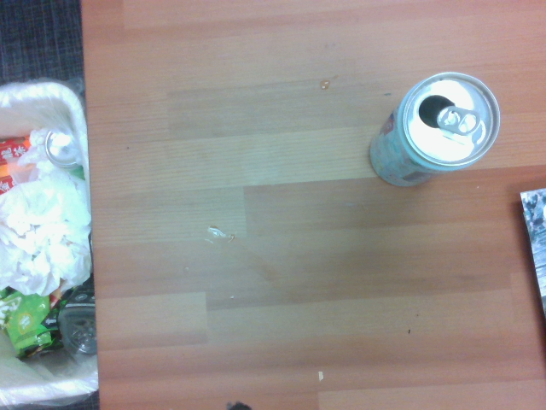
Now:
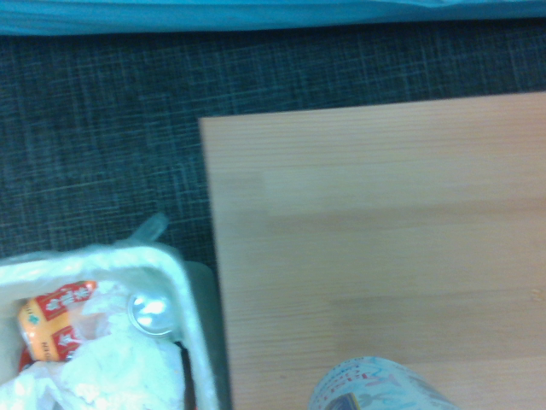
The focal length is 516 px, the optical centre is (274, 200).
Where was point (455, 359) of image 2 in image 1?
[259, 134]
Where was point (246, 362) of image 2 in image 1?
[104, 138]
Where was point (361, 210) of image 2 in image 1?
[191, 23]
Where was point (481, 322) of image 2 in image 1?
[279, 107]
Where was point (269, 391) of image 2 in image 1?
[120, 159]
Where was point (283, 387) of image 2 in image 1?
[130, 155]
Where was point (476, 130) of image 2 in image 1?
out of view
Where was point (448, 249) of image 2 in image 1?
[255, 52]
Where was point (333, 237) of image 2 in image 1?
[170, 43]
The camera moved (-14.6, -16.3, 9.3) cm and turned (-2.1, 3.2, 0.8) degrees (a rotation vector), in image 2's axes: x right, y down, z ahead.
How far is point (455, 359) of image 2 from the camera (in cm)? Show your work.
In image 1: (259, 134)
Lens distortion: small
With the camera's turn undone = (259, 134) rotated by (2.1, -3.2, -0.8) degrees = (229, 115)
Disparity in y = 115 - 359 = -244 px
Pixels from centre = 115 - 200 = -85 px
Depth = (focal length × move down - pixels from centre × move ahead) / disparity = (516 × (-16.3) - (-85) × 9.3) / (-244) = (-8410.8 - (-790.5)) / (-244) = -7620.3 / (-244) = 31.2 cm
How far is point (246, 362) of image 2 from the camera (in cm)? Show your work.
In image 1: (104, 138)
Lens distortion: small
With the camera's turn undone = (104, 138) rotated by (2.1, -3.2, -0.8) degrees = (69, 120)
Disparity in y = 120 - 362 = -242 px
Pixels from centre = 120 - 200 = -80 px
Depth = (focal length × move down - pixels from centre × move ahead) / disparity = (516 × (-16.3) - (-80) × 9.3) / (-242) = (-8410.8 - (-744)) / (-242) = -7666.8 / (-242) = 31.7 cm
